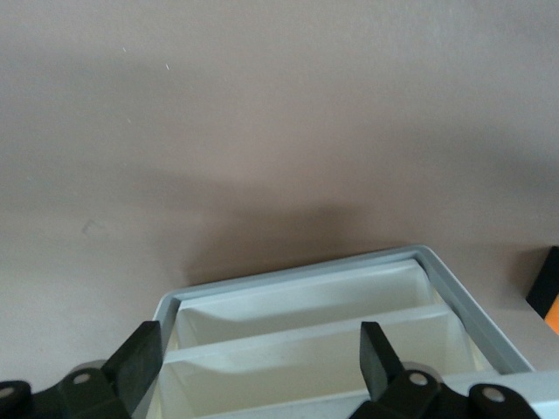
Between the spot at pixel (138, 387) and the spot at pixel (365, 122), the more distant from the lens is the spot at pixel (365, 122).
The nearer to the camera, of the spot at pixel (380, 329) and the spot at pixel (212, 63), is the spot at pixel (380, 329).
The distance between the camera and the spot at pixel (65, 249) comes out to 36 cm.
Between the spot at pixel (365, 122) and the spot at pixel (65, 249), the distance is 33 cm.
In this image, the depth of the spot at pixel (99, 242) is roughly 35 cm.
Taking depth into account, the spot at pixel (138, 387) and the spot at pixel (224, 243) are 23 cm apart.
